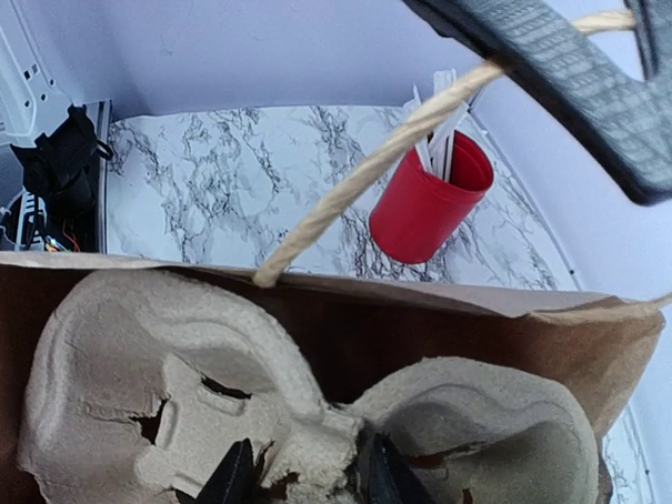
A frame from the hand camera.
How far is the red cup @ (421,208) in front of your fingers, counting only the direction they point?

33.3 cm

Is the red cup @ (421,208) leftward or rightward of the gripper?

right

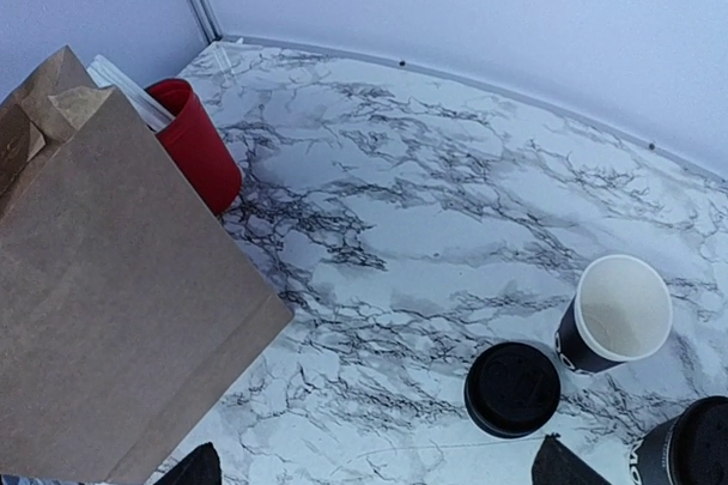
How far is the black lid @ (511,390) in front of your fingers, counting only the direction they point?

18.9 cm

Is the black lid @ (511,390) leftward or rightward of the gripper?

right

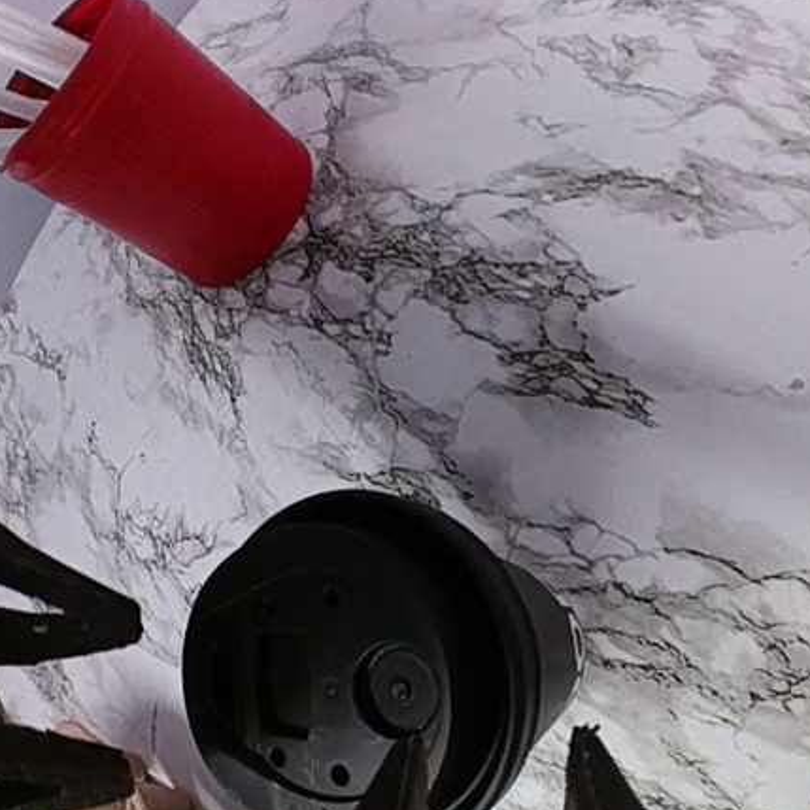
How far is the black cup @ (363,625) in front of your fingers, counting only the direction they point?

3.4 cm

Is the black cup @ (363,625) leftward or rightward of the gripper?

left

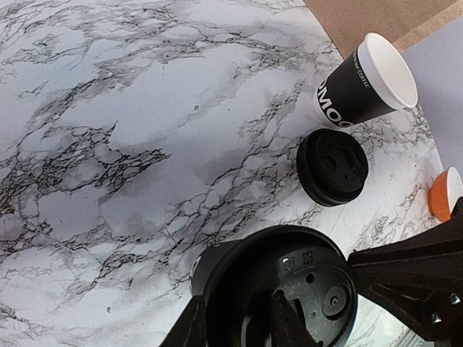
How far is the black lid @ (331,163) in front of your fingers, counting only the direction they point?

16.8 cm

Is the cup @ (373,84) leftward or rightward of the gripper?

right

